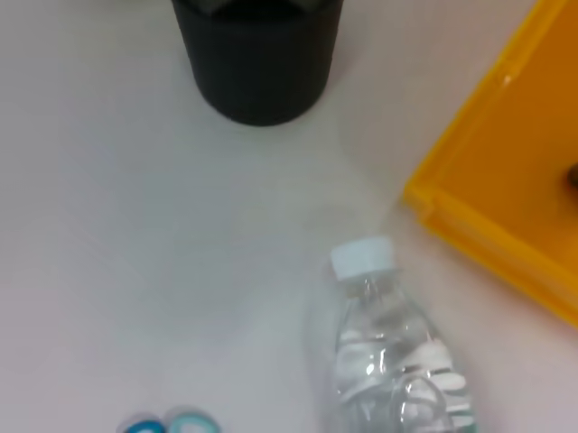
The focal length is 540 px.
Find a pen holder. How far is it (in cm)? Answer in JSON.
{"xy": [257, 54], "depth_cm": 23.2}
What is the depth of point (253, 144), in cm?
31.1
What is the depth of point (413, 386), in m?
0.24
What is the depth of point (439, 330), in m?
0.29
